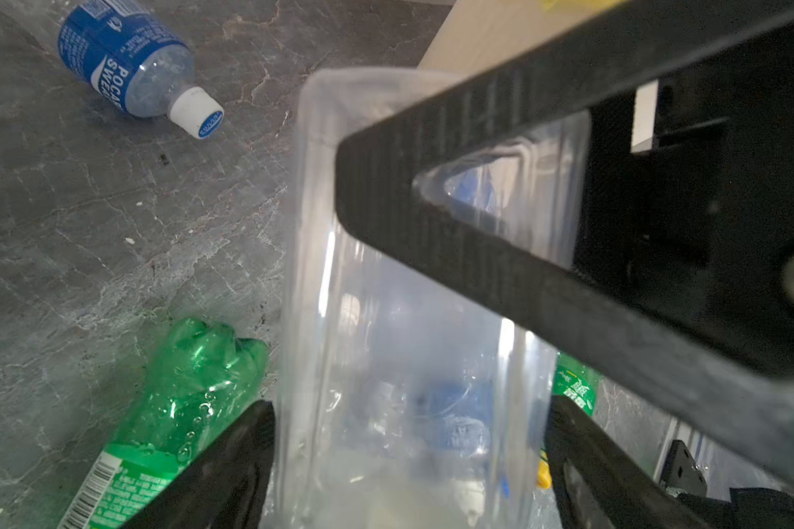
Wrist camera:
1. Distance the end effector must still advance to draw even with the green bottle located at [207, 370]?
Roughly 3.1 inches
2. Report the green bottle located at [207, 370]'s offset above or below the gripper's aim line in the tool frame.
Down 2.6 inches
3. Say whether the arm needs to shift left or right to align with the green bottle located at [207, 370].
Left
